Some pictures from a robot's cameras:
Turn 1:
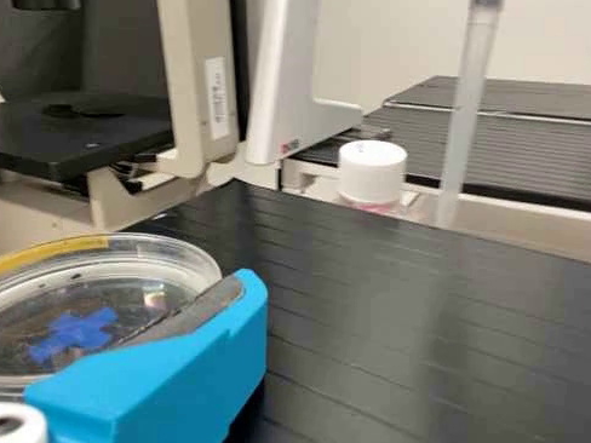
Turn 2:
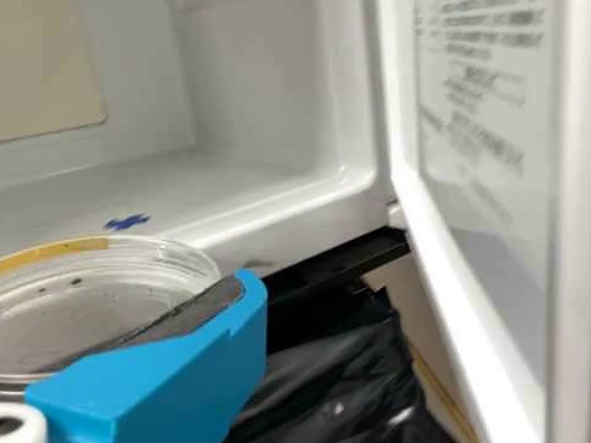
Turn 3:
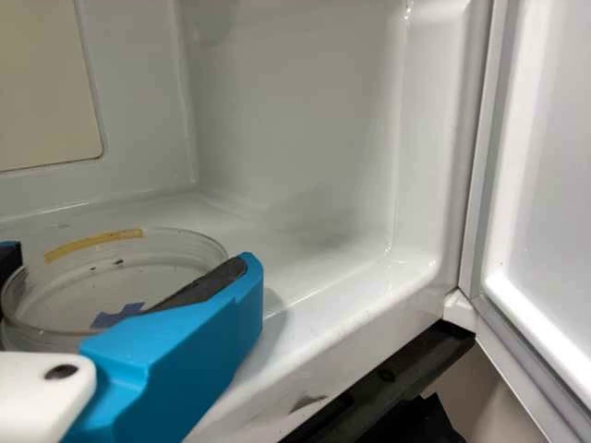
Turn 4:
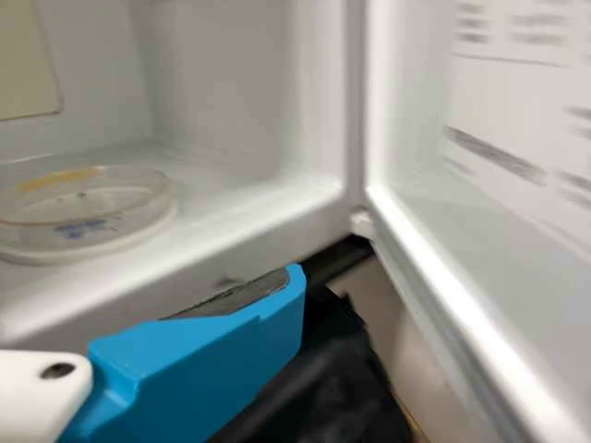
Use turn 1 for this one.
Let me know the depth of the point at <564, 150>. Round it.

Around 43 centimeters

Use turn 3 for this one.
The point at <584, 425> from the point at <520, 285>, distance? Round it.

Around 6 centimeters

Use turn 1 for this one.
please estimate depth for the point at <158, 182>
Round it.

Around 46 centimeters

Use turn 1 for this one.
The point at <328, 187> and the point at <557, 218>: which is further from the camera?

The point at <328, 187>

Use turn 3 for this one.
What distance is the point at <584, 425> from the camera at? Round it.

Around 14 centimeters

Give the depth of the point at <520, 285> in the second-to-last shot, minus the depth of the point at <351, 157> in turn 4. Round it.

-7 centimeters

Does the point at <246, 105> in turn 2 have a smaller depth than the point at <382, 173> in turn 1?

No

